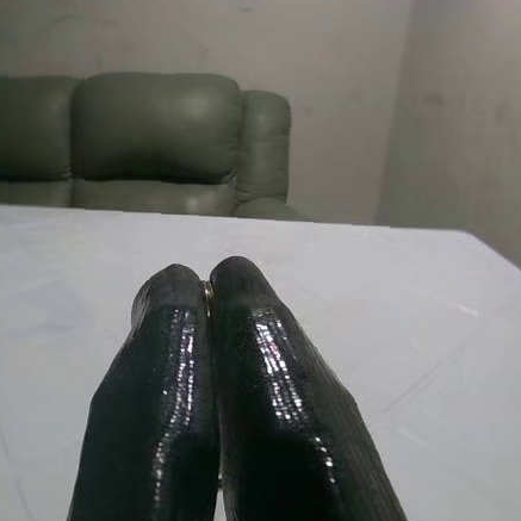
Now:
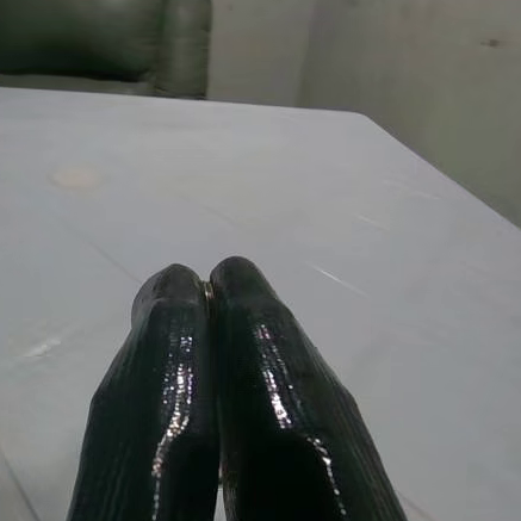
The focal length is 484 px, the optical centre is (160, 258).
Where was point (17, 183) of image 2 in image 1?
[121, 348]
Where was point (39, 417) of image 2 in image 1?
out of view
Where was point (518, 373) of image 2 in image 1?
out of view
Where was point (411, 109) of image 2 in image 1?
out of view
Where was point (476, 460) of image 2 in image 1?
out of view
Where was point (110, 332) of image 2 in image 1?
out of view
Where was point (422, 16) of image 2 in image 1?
out of view
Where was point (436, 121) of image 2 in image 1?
out of view
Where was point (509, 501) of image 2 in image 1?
out of view
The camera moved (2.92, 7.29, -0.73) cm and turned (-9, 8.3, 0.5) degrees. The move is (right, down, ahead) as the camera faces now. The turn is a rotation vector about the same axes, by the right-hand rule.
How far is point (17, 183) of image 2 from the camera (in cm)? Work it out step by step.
In image 1: (121, 348)
Lens distortion: small
Without the rotation = (121, 348) rotated by (9, -8.3, -0.5) degrees = (51, 273)
Disparity in y = 273 - 183 = 90 px
Pixels from centre = 273 - 258 = 15 px
Depth = (focal length × move down - pixels from centre × move ahead) / disparity = (484 × 7.29 - 15 × (-0.73)) / 90 = (3528.36 - (-10.95)) / 90 = 3539.31 / 90 = 39.3 cm
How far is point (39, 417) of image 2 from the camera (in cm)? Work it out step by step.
In image 1: out of view, so can't triangulate
Estimated depth ≈ 18.1 cm
